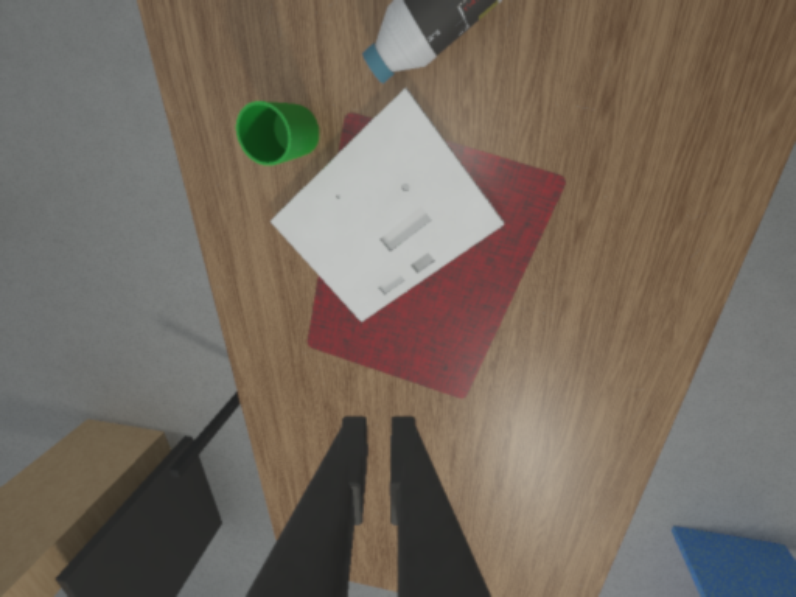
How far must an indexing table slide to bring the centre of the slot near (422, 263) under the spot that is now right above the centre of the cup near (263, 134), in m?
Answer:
~0.198 m
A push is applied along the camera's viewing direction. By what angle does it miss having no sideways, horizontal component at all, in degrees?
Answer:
~29°
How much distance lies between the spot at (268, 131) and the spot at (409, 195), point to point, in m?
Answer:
~0.162 m
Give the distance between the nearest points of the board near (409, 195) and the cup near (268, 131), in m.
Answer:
~0.022 m
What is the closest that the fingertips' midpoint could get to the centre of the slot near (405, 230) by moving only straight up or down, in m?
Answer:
~0.066 m
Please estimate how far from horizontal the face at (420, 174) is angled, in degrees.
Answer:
~0°
